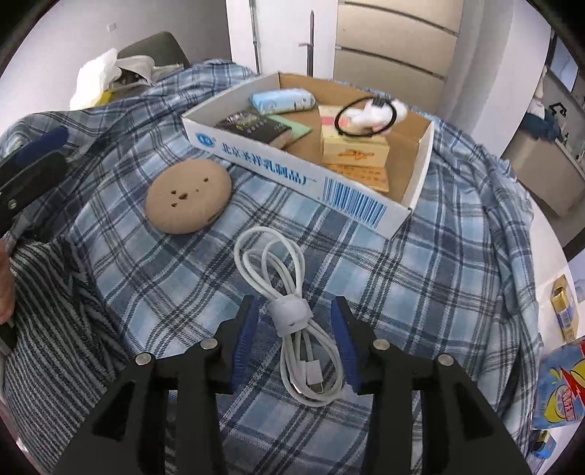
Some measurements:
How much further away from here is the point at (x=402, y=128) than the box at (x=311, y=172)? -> about 0.082 m
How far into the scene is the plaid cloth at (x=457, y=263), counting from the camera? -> about 0.155 m
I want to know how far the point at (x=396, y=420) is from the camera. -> about 0.040 m
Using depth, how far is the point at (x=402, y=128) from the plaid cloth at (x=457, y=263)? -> about 0.190 m
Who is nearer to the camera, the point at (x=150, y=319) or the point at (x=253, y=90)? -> the point at (x=150, y=319)
